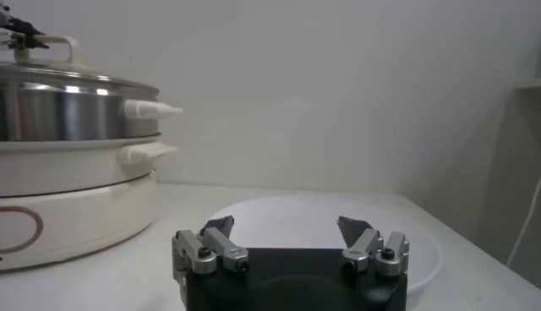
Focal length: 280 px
Input: What's the distance from my viewpoint to pixel (467, 136)?
Output: ~68.9 cm
Input: What's the distance from my viewpoint to pixel (80, 166)?
Output: ~32.2 cm
Input: What's the distance from my viewpoint to pixel (82, 144)?
Output: ~31.5 cm
Input: What's the distance from my viewpoint to pixel (476, 115)?
Output: ~67.9 cm
Input: What's the distance from my viewpoint to pixel (446, 215)?
Output: ~72.5 cm
Input: What's the distance from my viewpoint to pixel (122, 175)?
Output: ~36.9 cm
Input: Roughly how far is pixel (467, 136) from pixel (446, 215) in the actual scene?
Output: ~21.0 cm
